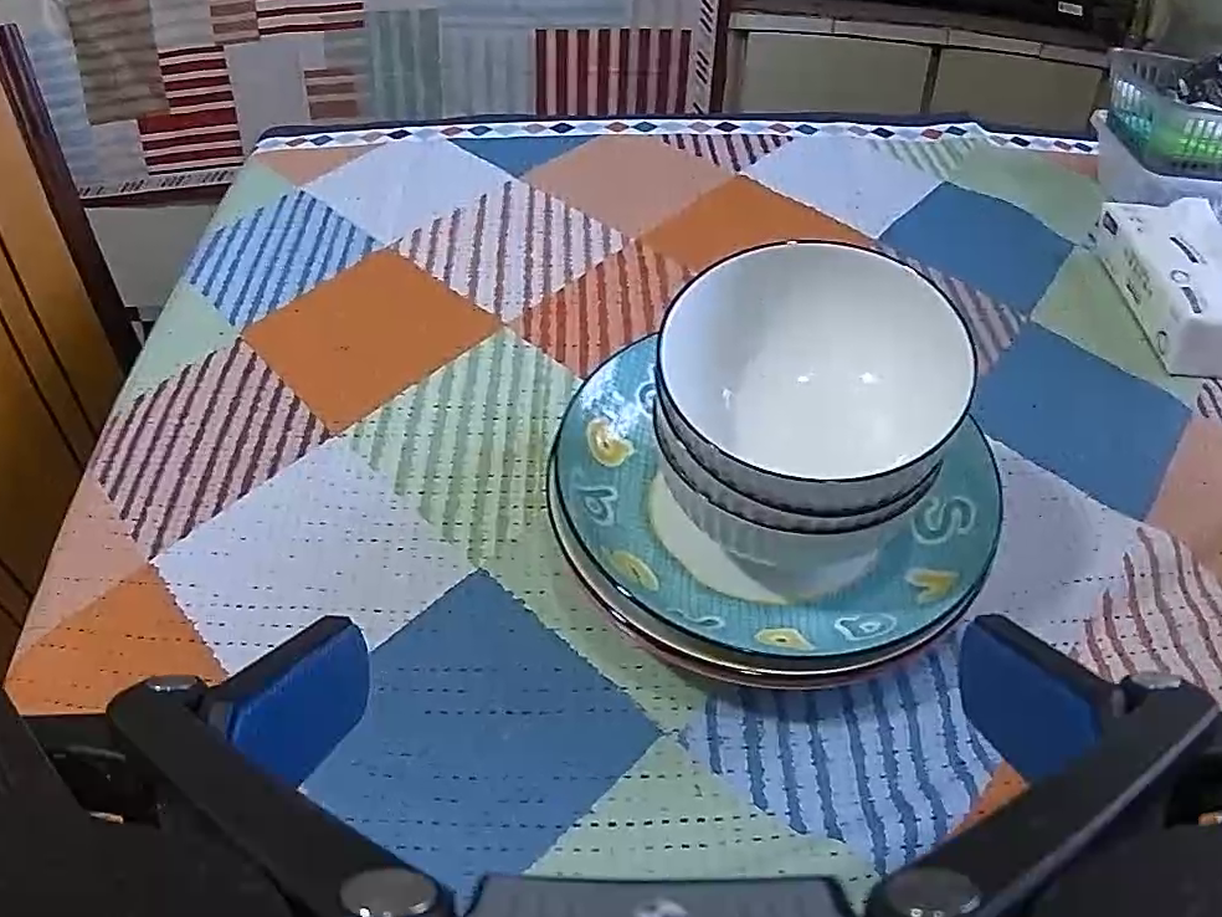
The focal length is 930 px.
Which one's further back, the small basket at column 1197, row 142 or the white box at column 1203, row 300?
The small basket
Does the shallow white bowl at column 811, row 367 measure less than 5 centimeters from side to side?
Nope
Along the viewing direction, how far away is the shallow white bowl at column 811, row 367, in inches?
14.4 inches
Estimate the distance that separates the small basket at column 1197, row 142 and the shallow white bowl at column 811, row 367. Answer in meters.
0.470 meters
